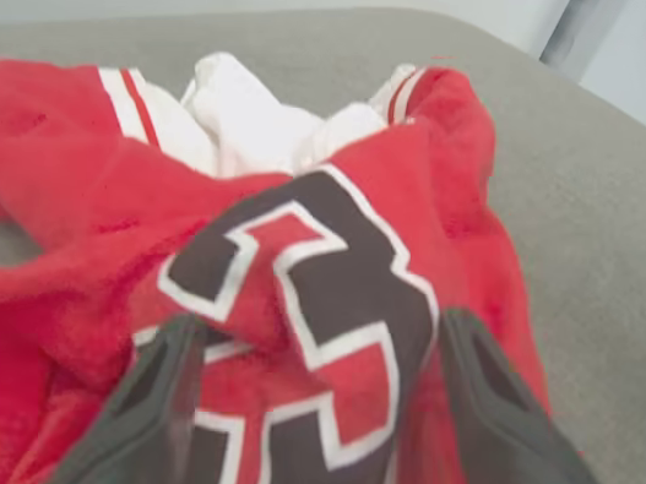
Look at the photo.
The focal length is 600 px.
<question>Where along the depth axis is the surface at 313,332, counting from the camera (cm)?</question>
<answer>10.0cm</answer>
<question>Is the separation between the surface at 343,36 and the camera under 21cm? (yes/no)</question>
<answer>no</answer>
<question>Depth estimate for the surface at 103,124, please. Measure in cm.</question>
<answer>21.8cm</answer>
